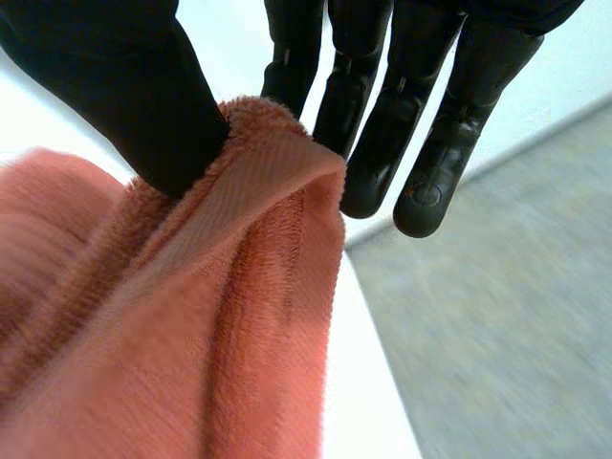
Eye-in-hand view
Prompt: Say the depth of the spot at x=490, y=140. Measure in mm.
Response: Looks like 733 millimetres.

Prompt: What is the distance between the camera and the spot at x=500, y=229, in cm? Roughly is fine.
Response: The depth is 69 centimetres.

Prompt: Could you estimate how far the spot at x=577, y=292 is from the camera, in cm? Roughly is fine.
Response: Depth: 57 centimetres.

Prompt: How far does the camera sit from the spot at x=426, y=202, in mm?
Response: Approximately 117 millimetres.

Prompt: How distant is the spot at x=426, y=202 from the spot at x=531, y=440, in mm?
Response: Just about 547 millimetres.

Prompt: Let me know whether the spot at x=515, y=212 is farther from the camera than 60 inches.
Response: No

